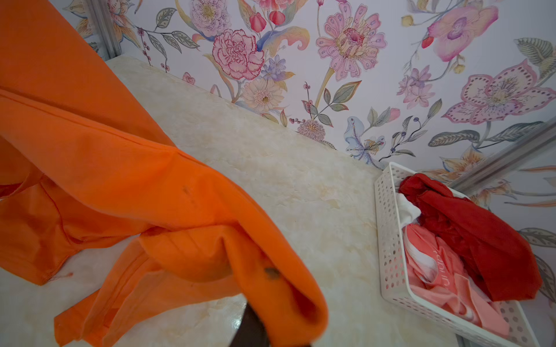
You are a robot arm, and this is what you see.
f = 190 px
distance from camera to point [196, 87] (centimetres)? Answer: About 67.4 centimetres
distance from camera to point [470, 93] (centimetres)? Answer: About 45.3 centimetres
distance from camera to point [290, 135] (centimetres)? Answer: About 66.5 centimetres
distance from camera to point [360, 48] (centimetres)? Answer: About 46.2 centimetres
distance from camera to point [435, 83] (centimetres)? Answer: About 46.0 centimetres
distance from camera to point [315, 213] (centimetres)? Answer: About 49.7 centimetres
